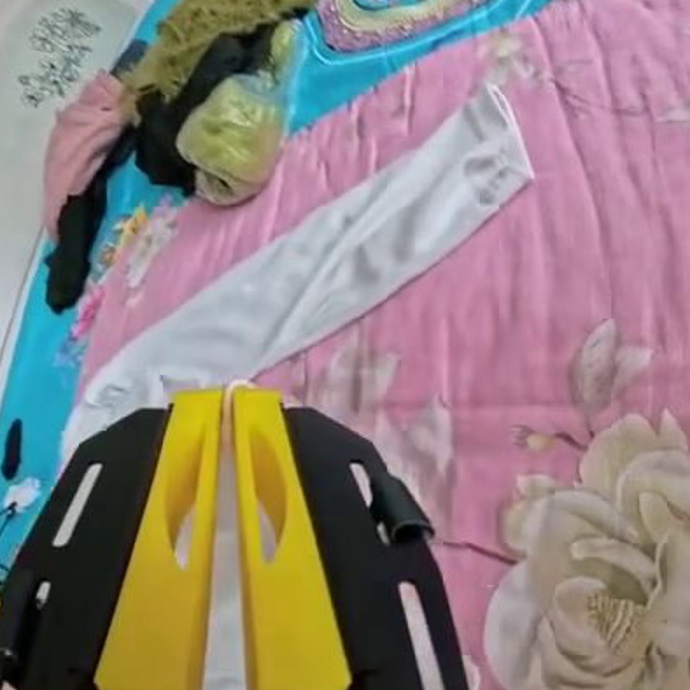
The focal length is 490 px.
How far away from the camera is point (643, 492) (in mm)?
210

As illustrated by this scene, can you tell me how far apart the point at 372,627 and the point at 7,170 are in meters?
1.359

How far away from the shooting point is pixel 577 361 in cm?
25.1

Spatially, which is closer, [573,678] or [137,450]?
[137,450]

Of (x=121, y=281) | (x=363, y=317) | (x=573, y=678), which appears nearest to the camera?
(x=573, y=678)

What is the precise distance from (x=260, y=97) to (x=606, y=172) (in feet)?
1.114

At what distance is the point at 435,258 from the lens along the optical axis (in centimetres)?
32.2

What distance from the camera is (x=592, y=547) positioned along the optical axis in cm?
21.8

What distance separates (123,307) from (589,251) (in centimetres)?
60.4

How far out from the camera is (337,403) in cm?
35.4

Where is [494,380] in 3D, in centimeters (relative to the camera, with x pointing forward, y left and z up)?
(28.2, -8.6, -1.9)

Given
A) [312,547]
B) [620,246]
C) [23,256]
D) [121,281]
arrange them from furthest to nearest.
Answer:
[23,256]
[121,281]
[620,246]
[312,547]

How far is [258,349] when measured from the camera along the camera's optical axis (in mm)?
413

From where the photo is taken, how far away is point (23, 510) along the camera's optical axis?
714 mm

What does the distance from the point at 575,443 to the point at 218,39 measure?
53.7 centimetres

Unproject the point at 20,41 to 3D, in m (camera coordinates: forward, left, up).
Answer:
(1.052, 0.851, 0.906)

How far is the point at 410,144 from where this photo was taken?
0.379 m

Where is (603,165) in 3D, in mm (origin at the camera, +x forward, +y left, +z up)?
(268, -155, 104)

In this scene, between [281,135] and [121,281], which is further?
[121,281]

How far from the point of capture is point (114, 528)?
71mm

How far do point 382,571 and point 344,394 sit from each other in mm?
278

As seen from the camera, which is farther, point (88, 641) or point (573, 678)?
point (573, 678)

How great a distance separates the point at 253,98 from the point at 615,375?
401 mm
